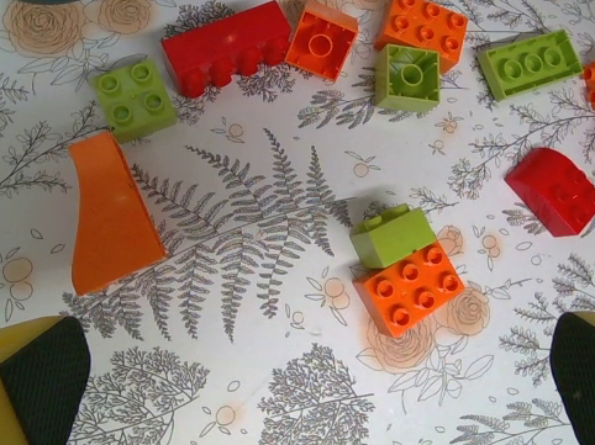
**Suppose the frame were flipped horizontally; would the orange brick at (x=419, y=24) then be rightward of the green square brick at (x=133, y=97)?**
no

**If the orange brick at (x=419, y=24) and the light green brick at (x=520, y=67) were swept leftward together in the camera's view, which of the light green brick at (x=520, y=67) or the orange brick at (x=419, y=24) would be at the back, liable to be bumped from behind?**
the light green brick

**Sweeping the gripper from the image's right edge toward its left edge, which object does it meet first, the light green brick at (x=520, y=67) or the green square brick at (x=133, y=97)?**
the light green brick

